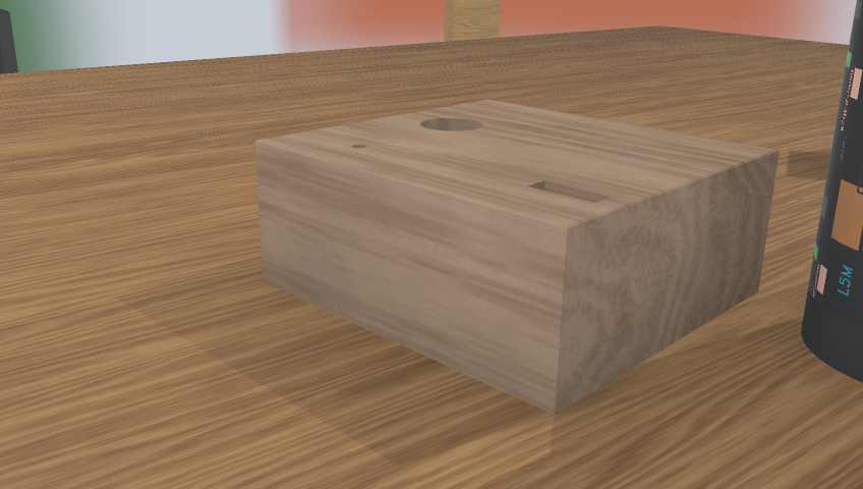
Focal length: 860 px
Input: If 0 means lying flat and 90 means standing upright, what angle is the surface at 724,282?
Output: 90°
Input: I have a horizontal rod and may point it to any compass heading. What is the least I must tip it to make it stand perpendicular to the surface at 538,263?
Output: 0°
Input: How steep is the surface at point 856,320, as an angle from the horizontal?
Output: 89°
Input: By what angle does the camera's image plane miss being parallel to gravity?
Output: 19°
